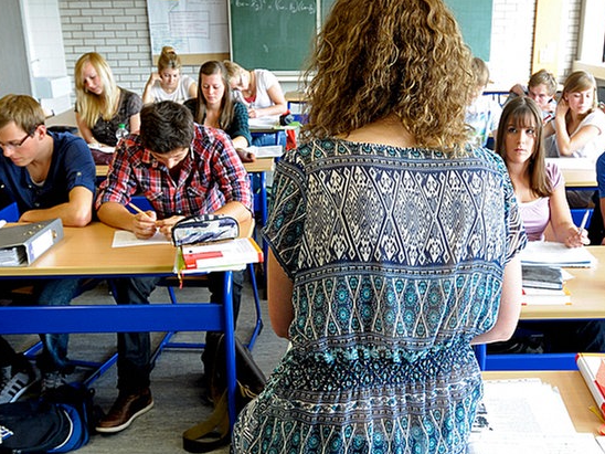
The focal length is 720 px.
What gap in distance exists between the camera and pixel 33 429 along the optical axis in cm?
262

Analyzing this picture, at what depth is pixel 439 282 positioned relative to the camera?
3.34 feet

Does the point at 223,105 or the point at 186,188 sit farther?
the point at 223,105

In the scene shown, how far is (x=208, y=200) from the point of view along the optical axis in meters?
2.95

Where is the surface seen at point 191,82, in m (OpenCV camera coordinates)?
(-0.94, -1.22, 6.19)

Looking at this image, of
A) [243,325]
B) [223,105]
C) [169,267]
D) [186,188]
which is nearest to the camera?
[169,267]

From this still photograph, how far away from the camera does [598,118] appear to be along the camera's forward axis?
437 cm

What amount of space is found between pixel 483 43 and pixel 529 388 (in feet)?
22.1

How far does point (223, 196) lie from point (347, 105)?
1.96 m

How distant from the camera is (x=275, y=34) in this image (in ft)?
25.0

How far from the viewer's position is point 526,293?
1.99m

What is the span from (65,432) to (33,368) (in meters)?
0.55

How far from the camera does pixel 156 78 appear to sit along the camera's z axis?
20.1ft

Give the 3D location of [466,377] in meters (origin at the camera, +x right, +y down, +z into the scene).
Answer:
(0.27, 0.24, 1.14)

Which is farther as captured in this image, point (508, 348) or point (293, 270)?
point (508, 348)

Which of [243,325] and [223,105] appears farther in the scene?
[223,105]

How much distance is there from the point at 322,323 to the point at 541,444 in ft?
1.69

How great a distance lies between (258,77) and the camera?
20.3 feet

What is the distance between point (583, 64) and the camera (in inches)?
295

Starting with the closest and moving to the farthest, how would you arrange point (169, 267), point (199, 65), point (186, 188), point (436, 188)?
point (436, 188) → point (169, 267) → point (186, 188) → point (199, 65)

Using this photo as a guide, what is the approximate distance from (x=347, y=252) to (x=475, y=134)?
28 centimetres

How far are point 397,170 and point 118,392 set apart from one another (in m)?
2.37

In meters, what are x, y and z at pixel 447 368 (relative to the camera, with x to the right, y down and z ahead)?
(0.23, 0.22, 1.12)
